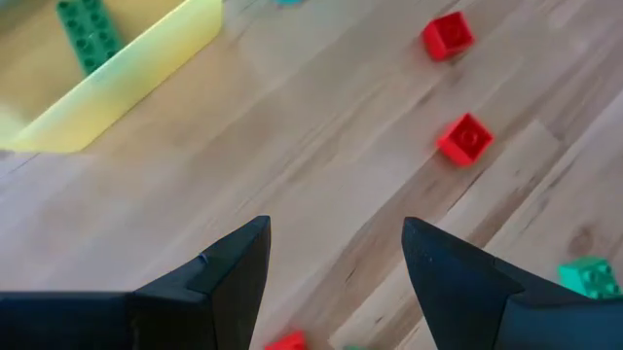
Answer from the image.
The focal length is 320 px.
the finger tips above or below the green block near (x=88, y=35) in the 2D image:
below
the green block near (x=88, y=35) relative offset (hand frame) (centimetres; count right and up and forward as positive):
[-17.8, 7.6, 15.7]
